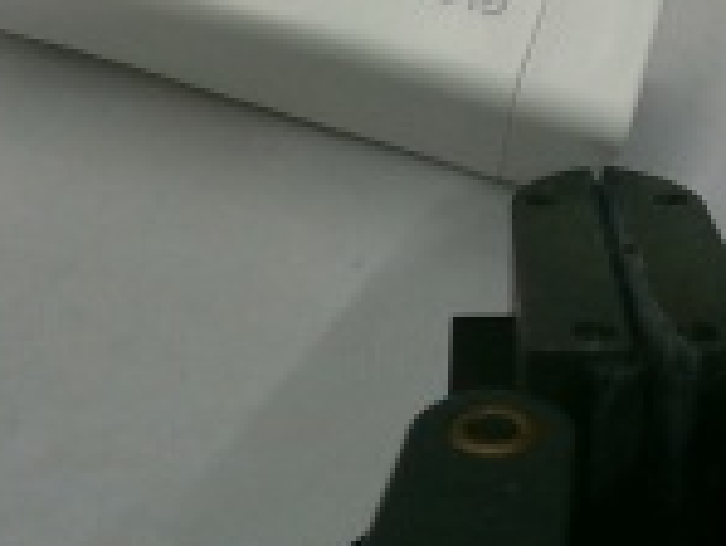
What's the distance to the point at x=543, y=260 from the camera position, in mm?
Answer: 84 mm from the camera.
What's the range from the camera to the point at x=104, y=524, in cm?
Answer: About 10.9 cm.
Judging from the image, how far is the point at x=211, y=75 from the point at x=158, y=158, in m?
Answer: Roughly 0.012 m in a straight line.
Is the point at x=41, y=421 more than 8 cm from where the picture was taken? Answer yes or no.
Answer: Yes
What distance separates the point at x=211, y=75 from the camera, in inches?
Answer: Looks like 4.6 in.
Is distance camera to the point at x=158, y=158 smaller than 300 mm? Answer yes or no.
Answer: Yes
